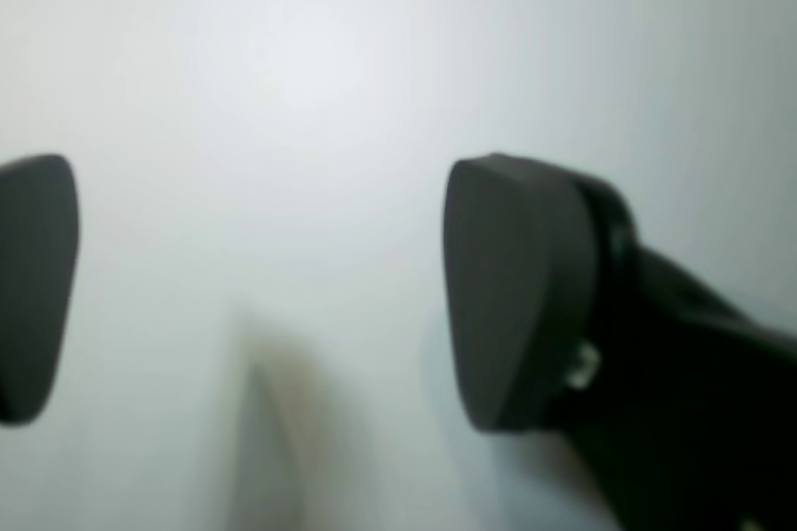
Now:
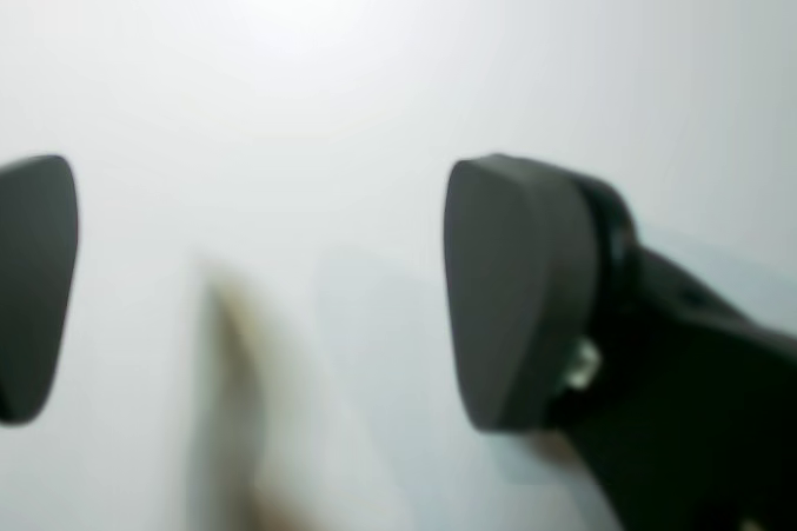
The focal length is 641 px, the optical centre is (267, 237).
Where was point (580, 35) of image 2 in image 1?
hidden
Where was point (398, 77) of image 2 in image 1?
[416, 284]
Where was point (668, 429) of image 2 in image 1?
on the gripper
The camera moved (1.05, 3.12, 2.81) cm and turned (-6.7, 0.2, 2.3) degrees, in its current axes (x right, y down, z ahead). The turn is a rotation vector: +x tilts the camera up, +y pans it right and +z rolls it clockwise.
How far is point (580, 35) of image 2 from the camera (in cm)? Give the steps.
Same point in image 1: hidden, so can't triangulate
Estimated depth: about 15.3 cm
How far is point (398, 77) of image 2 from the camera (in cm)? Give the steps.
Same point in image 1: (416, 284)
Lens distortion: small
Without the rotation = (416, 284) rotated by (6.7, -0.2, -2.3) degrees = (414, 203)
Disparity in y = 203 - 77 = 126 px
Pixels from centre = 203 - 237 = -34 px
Depth = (focal length * move down - pixels from centre * move ahead) / disparity = (641 * 3.12 - (-34) * 2.81) / 126 = (1999.92 - (-95.54)) / 126 = 2095.46 / 126 = 16.6 cm
